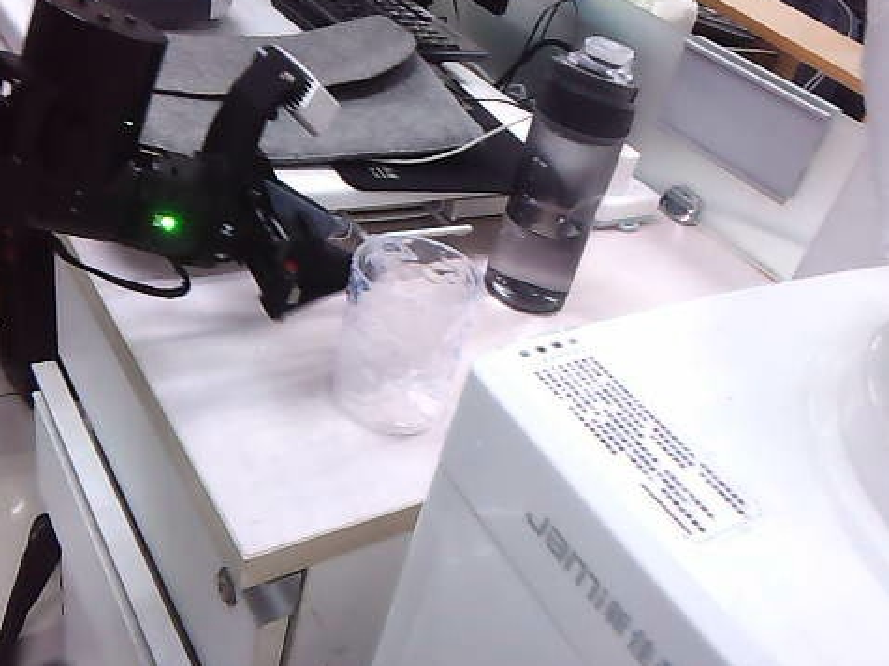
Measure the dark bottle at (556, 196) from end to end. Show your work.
True size ~ 21.2 cm
Edge pixels: (520, 307), (609, 39)
Apparent size = sqrt((609 - 520)**2 + (307 - 39)**2) = 282 px
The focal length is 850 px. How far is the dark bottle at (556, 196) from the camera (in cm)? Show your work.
Depth = focal length * true size / apparent size = 850 * 21.2 / 282 = 63.9 cm
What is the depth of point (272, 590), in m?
0.463
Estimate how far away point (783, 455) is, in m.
0.241
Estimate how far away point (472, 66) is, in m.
0.954
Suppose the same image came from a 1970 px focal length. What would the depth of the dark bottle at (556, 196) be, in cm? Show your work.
Depth = focal length * true size / apparent size = 1970 * 21.2 / 282 = 148.1 cm
